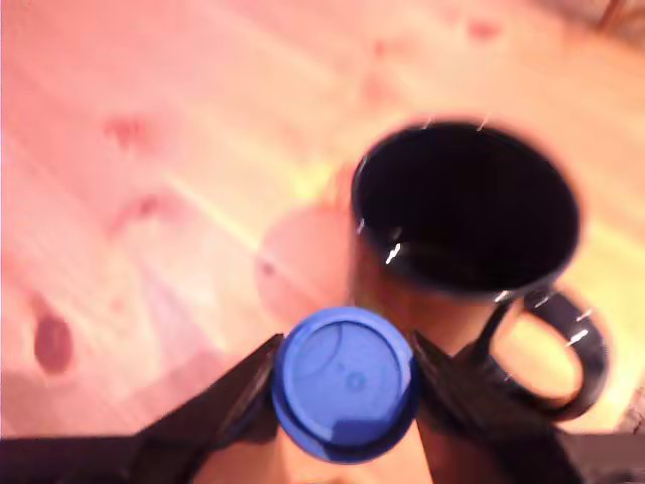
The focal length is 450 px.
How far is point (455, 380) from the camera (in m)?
0.096
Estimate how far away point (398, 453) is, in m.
0.209
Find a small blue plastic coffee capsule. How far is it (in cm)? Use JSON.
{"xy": [345, 388], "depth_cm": 10.5}
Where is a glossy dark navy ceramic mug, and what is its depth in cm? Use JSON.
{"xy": [466, 202], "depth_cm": 21.6}
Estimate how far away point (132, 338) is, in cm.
23.7
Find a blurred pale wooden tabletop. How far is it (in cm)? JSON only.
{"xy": [151, 151], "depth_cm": 30.4}
